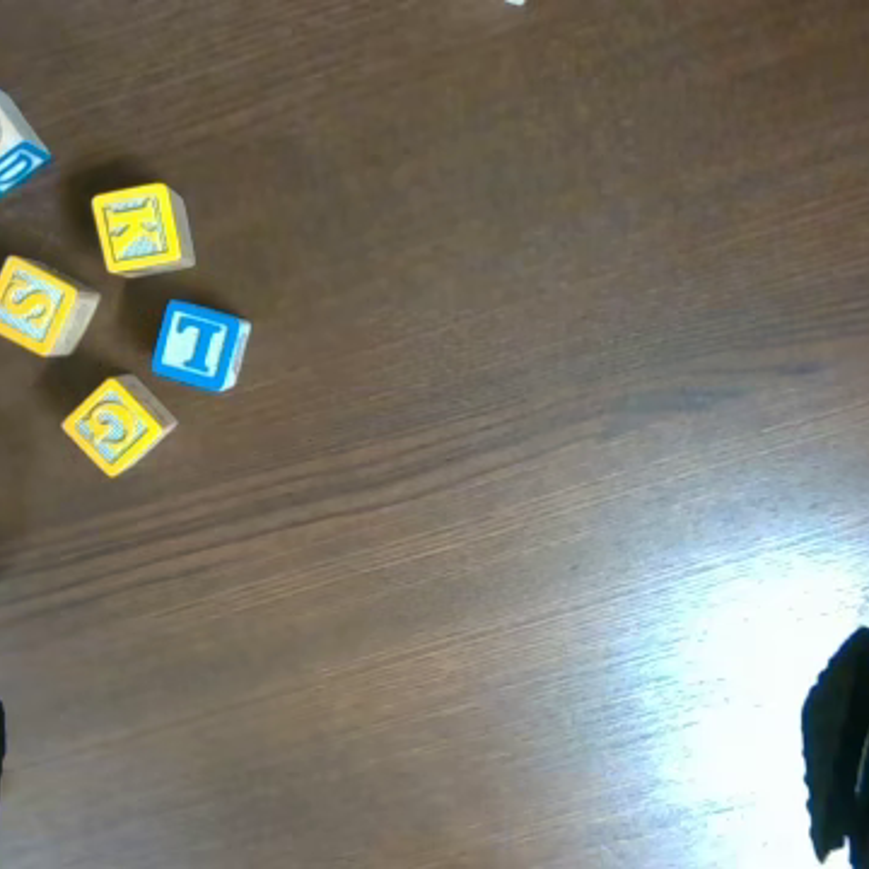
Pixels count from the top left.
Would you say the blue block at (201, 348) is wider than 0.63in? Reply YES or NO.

YES

